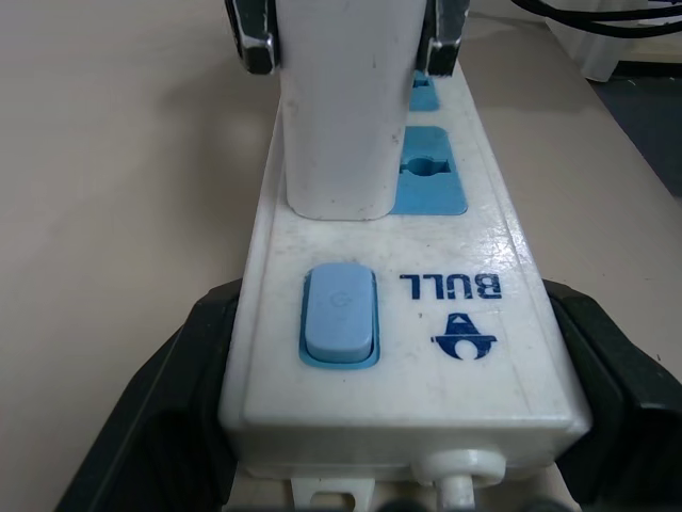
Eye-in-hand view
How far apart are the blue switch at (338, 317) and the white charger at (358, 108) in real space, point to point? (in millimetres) 36 mm
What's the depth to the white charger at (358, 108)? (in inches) 2.8 in from the camera.
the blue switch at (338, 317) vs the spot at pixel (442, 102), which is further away The spot at pixel (442, 102) is further away.
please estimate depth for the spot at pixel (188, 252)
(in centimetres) The camera is 11.7 cm from the spot at pixel (188, 252).
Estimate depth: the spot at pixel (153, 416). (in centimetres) Roughly 5.9 cm.
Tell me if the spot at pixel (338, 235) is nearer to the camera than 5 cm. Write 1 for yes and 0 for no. 0
